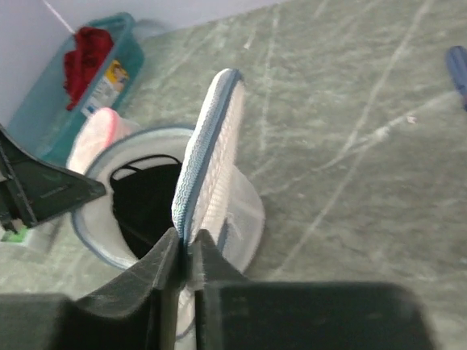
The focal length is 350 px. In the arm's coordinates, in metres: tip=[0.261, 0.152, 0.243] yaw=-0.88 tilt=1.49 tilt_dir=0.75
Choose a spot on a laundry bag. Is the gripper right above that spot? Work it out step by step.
Laundry bag: pixel (199, 205)
Spot straight below the gripper: (334, 338)
Offset right in the image ~ 0.011 m (measured in the arm's xy plane; from this camera angle, the point appears left of the landing spot)
Offset up in the image ~ 0.007 m
Image right, in the arm's axes = (cos(yaw), sin(yaw)) = (cos(-0.88), sin(-0.88)) = (0.637, -0.771)
Image up, in the arm's axes = (-sin(yaw), cos(yaw)) = (0.771, 0.637)
Move = offset right * image right + offset up * image up = 0.011 * (0.637, -0.771) + 0.007 * (0.771, 0.637) = (0.012, -0.004) m
Goal = tip + move = (0.261, 0.152) + (0.012, -0.004) = (0.273, 0.148) m
Length of the move = sqrt(0.012**2 + (-0.004)**2) = 0.013 m
Lined up (within 0.02 m)? 0.013 < 0.02, so yes
